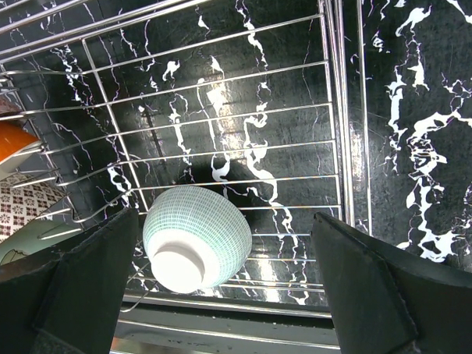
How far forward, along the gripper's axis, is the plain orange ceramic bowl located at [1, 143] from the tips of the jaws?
Counting only the direction the gripper points, the plain orange ceramic bowl located at [1, 143] is ahead of the jaw tips by 109 millimeters.
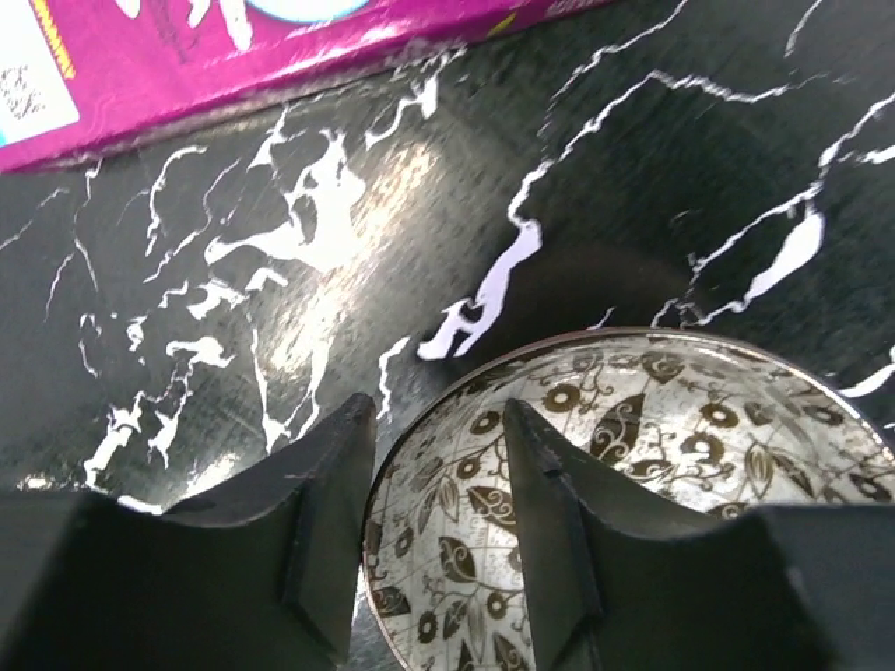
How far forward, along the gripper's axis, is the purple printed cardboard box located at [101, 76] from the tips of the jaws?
Counting only the direction the gripper points, the purple printed cardboard box located at [101, 76] is ahead of the jaw tips by 54 millimeters.
